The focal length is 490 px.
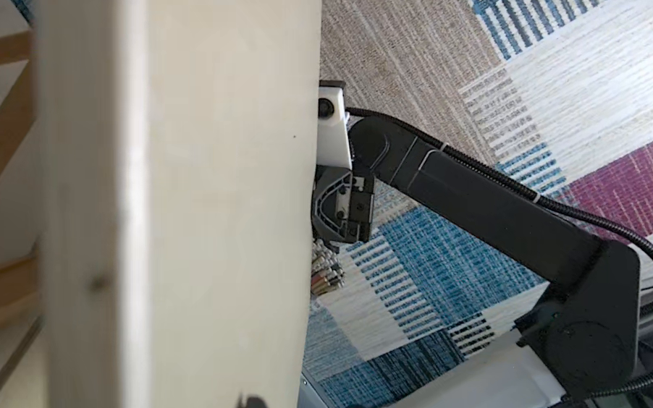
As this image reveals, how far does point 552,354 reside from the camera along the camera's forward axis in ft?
1.775

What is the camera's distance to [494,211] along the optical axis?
0.562 m

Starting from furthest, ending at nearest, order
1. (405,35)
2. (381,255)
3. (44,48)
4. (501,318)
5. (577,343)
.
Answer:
1. (501,318)
2. (381,255)
3. (405,35)
4. (577,343)
5. (44,48)

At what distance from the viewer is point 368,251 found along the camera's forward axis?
2.698 ft

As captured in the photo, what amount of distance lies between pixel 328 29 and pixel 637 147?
0.434 m

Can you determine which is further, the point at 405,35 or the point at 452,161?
the point at 405,35

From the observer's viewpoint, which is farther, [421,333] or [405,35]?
[421,333]

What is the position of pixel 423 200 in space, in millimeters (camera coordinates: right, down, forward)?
(94, -7, 569)

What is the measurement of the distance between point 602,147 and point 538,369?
35.6cm

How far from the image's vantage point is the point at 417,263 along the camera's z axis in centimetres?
83.8

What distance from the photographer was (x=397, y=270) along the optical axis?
2.762ft

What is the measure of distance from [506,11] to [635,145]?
24.9cm

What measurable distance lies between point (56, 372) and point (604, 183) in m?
0.852

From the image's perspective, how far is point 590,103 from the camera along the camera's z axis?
74.9 cm

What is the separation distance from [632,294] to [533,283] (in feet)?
1.106

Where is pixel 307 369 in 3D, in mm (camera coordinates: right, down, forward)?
(-45, 274, 925)

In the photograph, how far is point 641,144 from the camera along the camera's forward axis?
30.62 inches

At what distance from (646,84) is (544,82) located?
0.383ft

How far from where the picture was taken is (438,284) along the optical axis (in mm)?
856

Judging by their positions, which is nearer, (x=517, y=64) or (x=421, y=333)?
(x=517, y=64)

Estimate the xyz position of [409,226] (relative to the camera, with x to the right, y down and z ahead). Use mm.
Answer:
(113, 28, 807)

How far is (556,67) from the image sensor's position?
0.725 m

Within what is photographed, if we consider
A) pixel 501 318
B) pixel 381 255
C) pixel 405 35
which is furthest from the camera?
pixel 501 318
